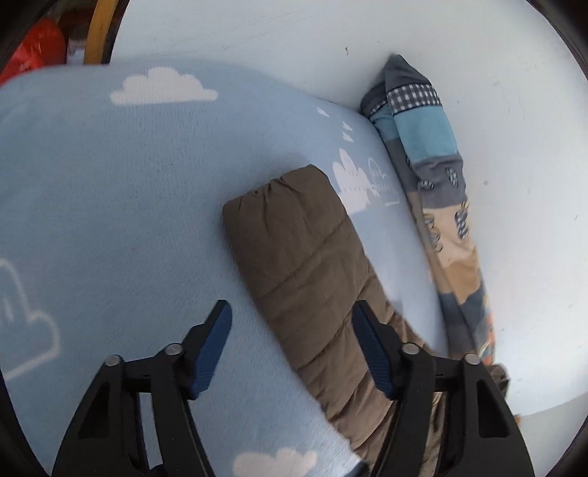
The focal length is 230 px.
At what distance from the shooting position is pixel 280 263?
18.5 cm

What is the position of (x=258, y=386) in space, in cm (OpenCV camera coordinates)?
(-2.8, 11.6, 15.9)

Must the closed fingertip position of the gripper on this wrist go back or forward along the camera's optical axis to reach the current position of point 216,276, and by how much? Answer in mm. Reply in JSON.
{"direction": "forward", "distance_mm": 37}

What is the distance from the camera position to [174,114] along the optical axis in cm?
17.5

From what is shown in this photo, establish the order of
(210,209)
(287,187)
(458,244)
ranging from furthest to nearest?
(458,244) > (287,187) > (210,209)

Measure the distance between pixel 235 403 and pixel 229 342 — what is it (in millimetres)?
53

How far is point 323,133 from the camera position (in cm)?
33.9

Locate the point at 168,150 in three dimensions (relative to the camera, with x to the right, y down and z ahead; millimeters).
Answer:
(-108, -83, 165)

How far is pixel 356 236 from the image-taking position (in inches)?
10.02

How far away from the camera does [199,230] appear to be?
0.551 ft

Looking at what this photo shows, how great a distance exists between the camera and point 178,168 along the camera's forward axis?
0.168m

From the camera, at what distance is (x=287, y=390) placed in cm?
17.4

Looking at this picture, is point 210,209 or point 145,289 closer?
point 145,289

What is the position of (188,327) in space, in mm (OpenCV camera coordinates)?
(-74, 58, 141)

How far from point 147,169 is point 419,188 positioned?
1.681 feet

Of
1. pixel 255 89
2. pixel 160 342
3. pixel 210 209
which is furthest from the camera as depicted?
pixel 255 89

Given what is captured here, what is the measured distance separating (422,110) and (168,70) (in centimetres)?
48.7

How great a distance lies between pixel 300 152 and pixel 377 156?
0.275 metres

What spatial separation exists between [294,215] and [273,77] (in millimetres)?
290

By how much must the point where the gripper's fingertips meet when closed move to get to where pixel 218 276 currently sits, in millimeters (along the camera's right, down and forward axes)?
(-57, -11, 37)

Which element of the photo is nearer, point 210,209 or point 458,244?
point 210,209

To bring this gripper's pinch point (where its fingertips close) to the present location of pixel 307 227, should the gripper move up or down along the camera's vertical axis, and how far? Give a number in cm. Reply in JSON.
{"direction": "up", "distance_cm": 5.1}

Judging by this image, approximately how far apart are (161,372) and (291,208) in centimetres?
16.4

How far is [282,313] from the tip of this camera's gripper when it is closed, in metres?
0.056

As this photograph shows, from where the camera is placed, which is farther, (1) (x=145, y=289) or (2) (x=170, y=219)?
(2) (x=170, y=219)

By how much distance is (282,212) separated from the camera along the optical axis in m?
0.192

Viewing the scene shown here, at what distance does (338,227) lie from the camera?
23.3cm
